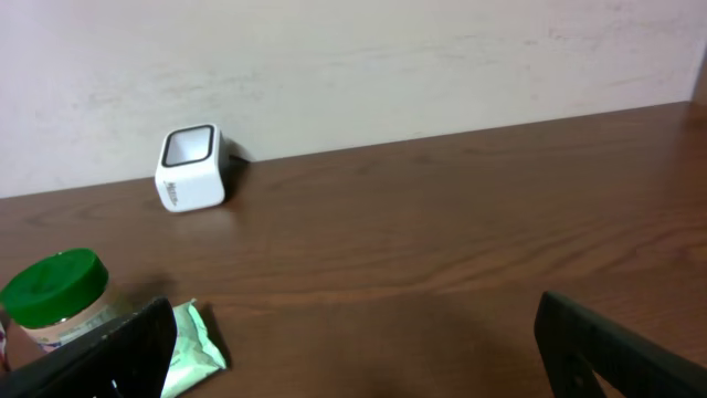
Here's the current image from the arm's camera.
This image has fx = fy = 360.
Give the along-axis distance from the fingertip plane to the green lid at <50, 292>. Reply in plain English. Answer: Along where the gripper points, the separation between its tips and the green lid at <50, 292> is 13.3 cm.
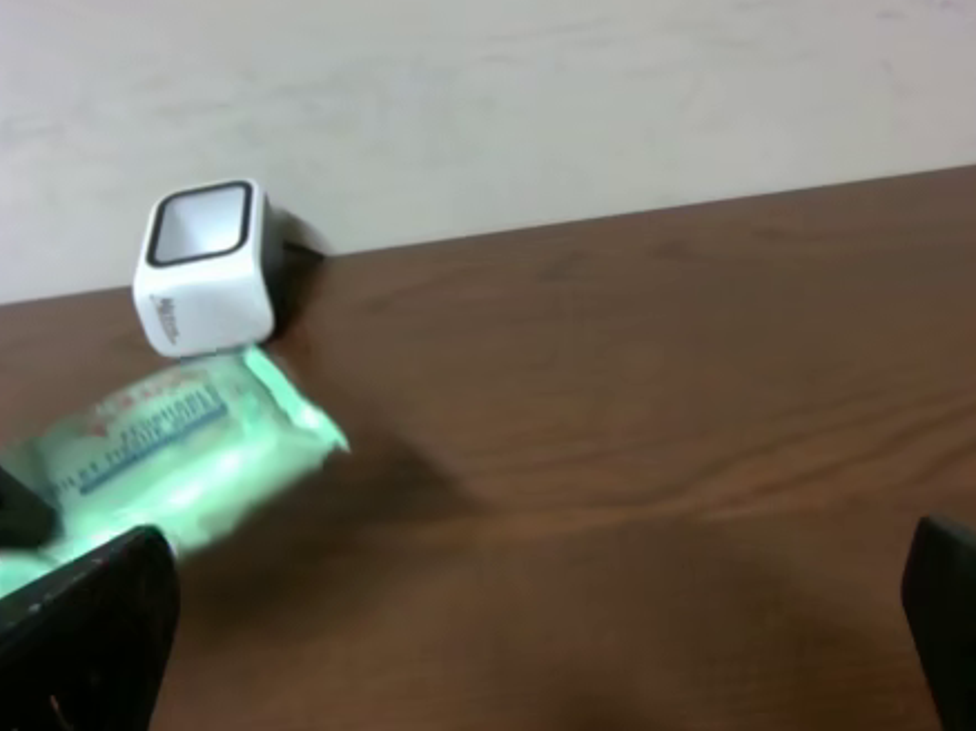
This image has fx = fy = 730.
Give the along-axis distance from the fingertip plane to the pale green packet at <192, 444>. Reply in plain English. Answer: Along where the gripper points, the separation between its tips and the pale green packet at <192, 444> is 11.6 cm.
